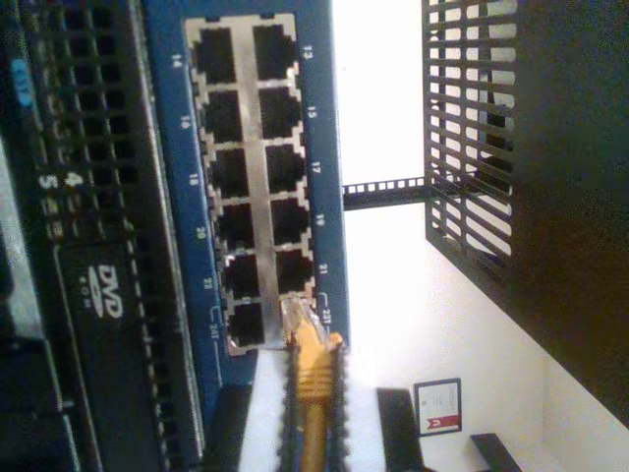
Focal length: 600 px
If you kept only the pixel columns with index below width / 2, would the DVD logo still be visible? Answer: yes
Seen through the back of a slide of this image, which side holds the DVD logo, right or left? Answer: right
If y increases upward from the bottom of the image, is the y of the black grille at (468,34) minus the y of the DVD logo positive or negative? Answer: positive
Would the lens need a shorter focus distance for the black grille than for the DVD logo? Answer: no
